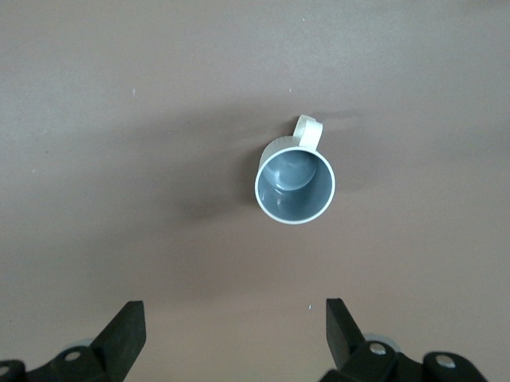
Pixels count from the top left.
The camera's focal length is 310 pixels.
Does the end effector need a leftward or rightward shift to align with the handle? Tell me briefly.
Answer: Right.
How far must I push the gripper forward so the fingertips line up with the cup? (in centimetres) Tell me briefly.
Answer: About 26.2cm.
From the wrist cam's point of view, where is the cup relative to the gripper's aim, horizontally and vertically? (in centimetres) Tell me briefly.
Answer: About 6.5cm right and 4.5cm up.
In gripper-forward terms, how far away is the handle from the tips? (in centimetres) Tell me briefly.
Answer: 18.7cm more.
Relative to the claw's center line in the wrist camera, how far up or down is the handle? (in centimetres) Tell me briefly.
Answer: I'd say 10.8cm up.
